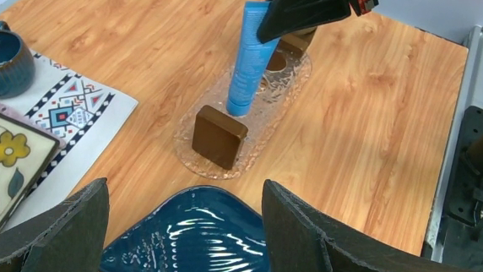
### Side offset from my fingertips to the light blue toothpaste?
65 mm to the right

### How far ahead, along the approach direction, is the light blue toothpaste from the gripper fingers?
211 mm

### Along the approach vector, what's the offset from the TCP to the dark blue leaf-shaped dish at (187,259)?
68 mm

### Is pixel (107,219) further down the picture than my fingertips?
yes

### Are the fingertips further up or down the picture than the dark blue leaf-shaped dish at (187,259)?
up

